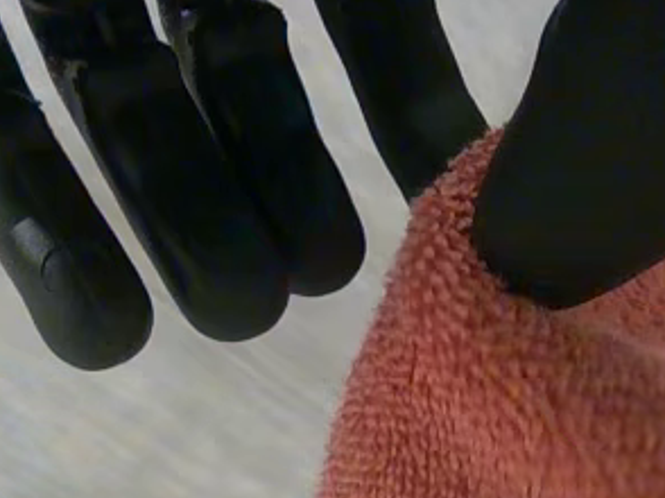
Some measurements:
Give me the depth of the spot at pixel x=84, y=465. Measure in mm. 643
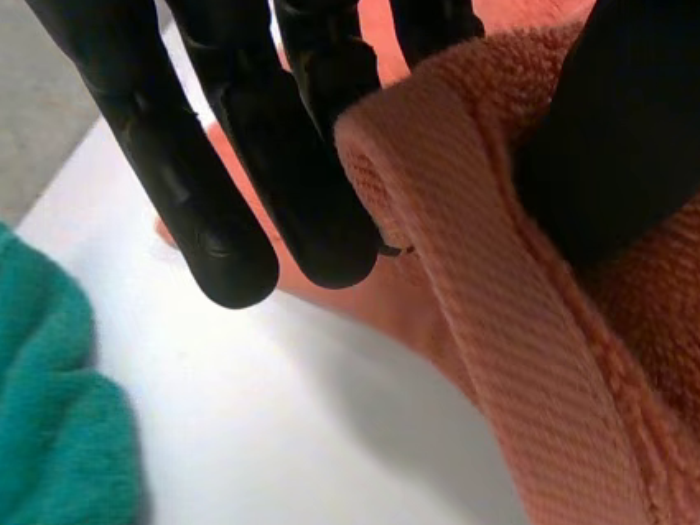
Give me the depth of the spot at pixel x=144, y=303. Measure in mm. 292
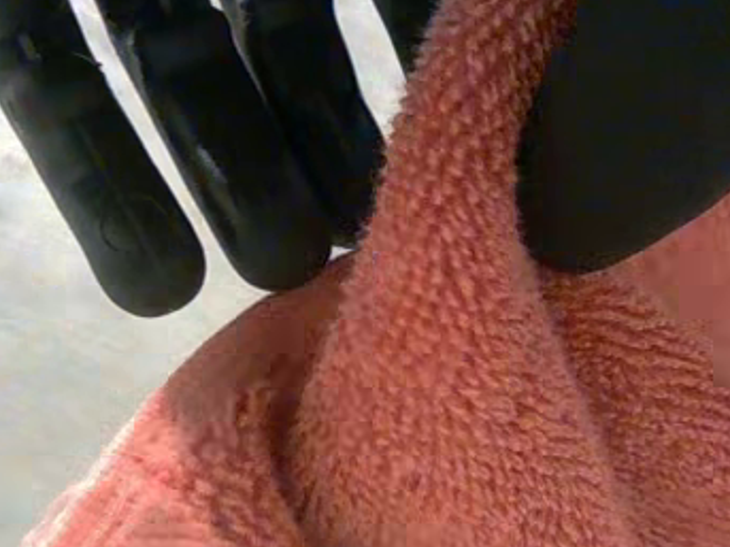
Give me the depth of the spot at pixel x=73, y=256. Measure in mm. 660
